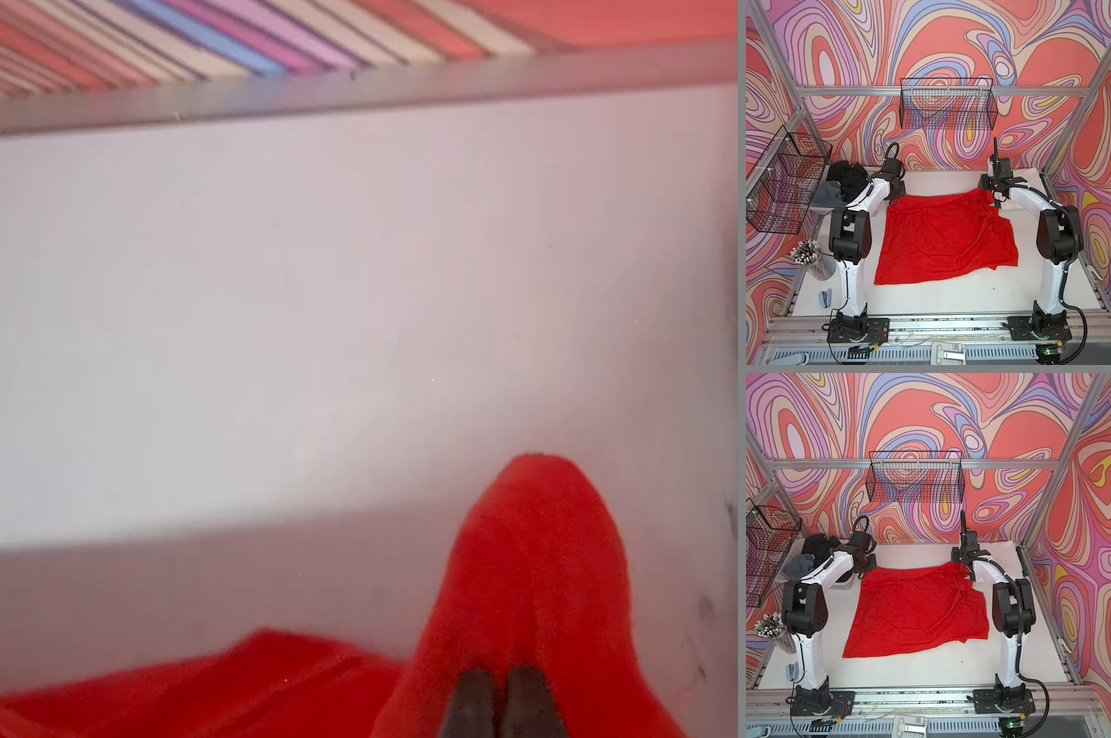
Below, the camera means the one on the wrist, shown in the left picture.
Question: 12 cm: is the spot at pixel (466,1) farther than that from the camera?
Answer: yes

Question: Looking at this photo, what's the depth of the spot at pixel (184,573)? Answer in a sentence.
Answer: The camera is separated from the spot at pixel (184,573) by 25.7 cm.

Question: What's the camera's distance to the spot at pixel (94,653)? Answer in a sentence.
Answer: Looking through the camera, the spot at pixel (94,653) is about 26.0 cm away.

Question: Am I right that the spot at pixel (50,417) is closer to the camera than the spot at pixel (159,61), or not?
Answer: yes

Question: Please tell me the depth of the spot at pixel (174,48) as seen from the camera. Answer in a sentence.
Answer: The spot at pixel (174,48) lies at roughly 33.2 cm from the camera.

Question: Give me the direct distance from the spot at pixel (174,48) to the spot at pixel (466,1). Answer in a sentence.
Answer: The spot at pixel (466,1) lies at a distance from the spot at pixel (174,48) of about 14.1 cm.

Question: Give the depth of the spot at pixel (197,370) relative to the camera. Answer in a sentence.
Answer: The distance between the lens and the spot at pixel (197,370) is 27.8 cm.

